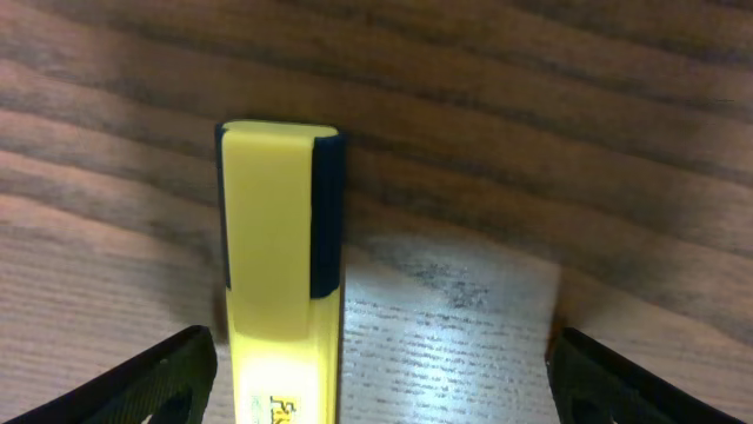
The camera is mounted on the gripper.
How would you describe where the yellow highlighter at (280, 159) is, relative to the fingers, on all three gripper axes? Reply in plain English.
In gripper coordinates, the offset from the fingertips to the yellow highlighter is 16 millimeters left, 51 millimeters up and 6 millimeters back.

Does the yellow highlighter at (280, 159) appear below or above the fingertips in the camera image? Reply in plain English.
In the camera image, the yellow highlighter at (280, 159) is above the fingertips.

